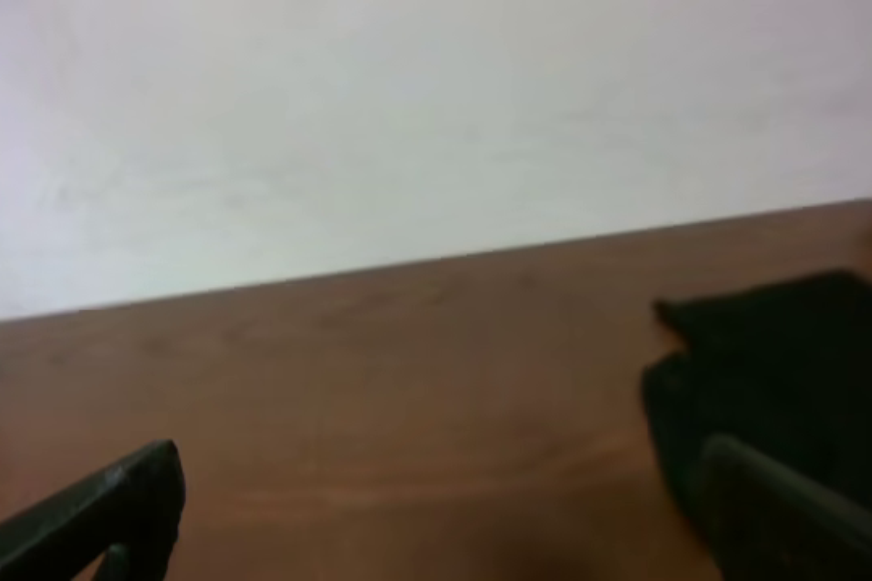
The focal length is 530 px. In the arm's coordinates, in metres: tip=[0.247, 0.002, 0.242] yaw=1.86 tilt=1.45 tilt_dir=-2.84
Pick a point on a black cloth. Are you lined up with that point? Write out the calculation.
Black cloth: pixel (813, 372)
Where the gripper would land, going straight down: below the picture
Gap right in the picture ≈ 0.267 m
Gap up in the picture ≈ 0.260 m
Picture right, in the arm's axes = (cos(yaw), sin(yaw)) = (cos(1.86), sin(1.86)) = (-0.285, 0.958)
Picture up, in the arm's axes = (-sin(yaw), cos(yaw)) = (-0.958, -0.285)
Move = gap right × picture right + gap up × picture up = 0.267 × (-0.285, 0.958) + 0.260 × (-0.958, -0.285) = (-0.325, 0.182) m
Target = tip + move = (0.247, 0.002) + (-0.325, 0.182) = (-0.078, 0.184) m
Length of the move = √((-0.325)² + 0.182²) = 0.372 m
Lined up (within 0.02 m)? 0.372 ≥ 0.02, so no
